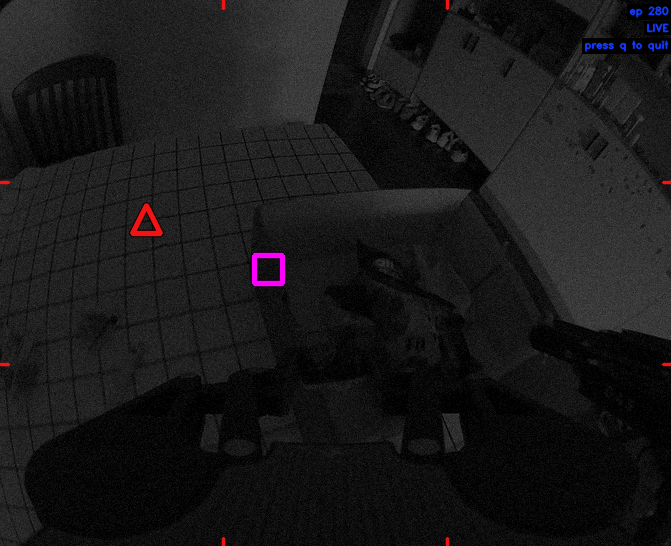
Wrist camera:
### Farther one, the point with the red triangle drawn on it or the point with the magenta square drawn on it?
the point with the red triangle drawn on it

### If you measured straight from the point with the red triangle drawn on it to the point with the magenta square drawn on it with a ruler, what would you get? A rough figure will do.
22 cm

